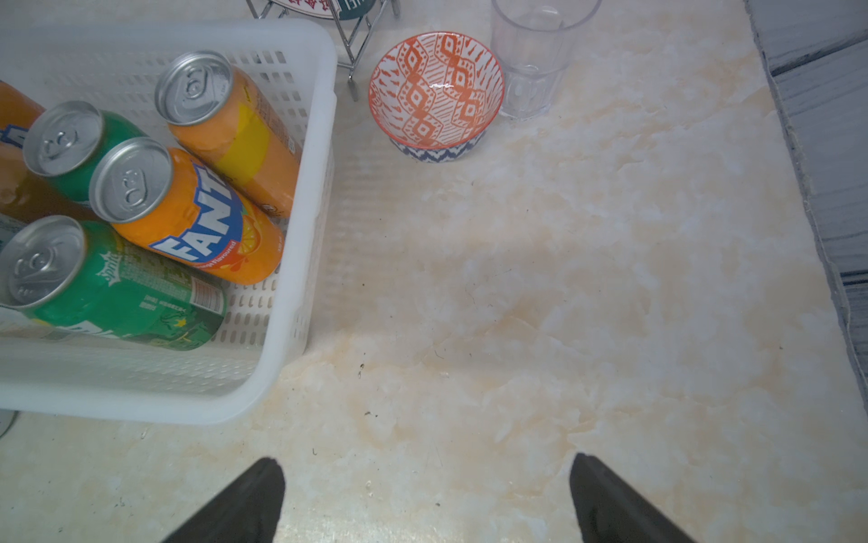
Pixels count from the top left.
1. Does a rightward nudge carry the white basket seen at (x=79, y=376) toward the centre or away from the centre of the image?
Toward the centre.
2. After turning this image 90 degrees to the left, is the white basket seen at (x=79, y=376) in the bottom or top half?
Bottom.
